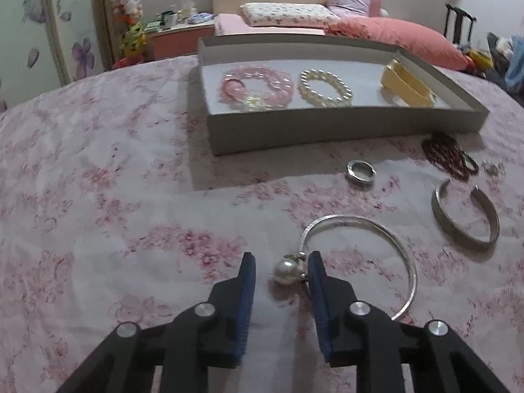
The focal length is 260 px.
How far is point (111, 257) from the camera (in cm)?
12.6
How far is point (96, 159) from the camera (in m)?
0.175
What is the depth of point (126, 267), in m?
0.124
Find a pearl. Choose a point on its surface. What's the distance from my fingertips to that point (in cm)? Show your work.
Where the fingertips would meet: at (281, 264), depth ≈ 13.1 cm
Pearl: at (288, 273), depth ≈ 12.4 cm
Ahead = object depth - fingertip depth = 12.4 - 13.1 = -0.7 cm
Right of the fingertips ≈ 0.3 cm
Down from the fingertips ≈ 0.2 cm
Straight-line distance = √(ahead² + right² + down²) = √((-0.7)² + 0.3² + 0.2²) = 0.8 cm
